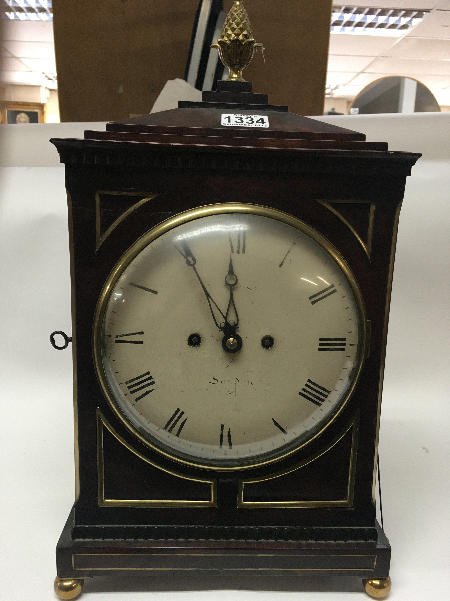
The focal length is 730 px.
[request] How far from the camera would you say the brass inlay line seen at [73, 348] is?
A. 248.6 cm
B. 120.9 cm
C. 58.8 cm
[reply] C
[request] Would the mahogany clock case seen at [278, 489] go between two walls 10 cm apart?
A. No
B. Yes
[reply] A
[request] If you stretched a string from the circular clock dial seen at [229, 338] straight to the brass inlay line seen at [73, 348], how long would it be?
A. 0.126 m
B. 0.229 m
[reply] A
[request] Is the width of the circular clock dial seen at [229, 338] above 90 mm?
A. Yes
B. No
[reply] A
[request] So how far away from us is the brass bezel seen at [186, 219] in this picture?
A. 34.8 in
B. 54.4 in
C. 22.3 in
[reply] C
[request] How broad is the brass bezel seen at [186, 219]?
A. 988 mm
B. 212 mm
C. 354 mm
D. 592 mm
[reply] B
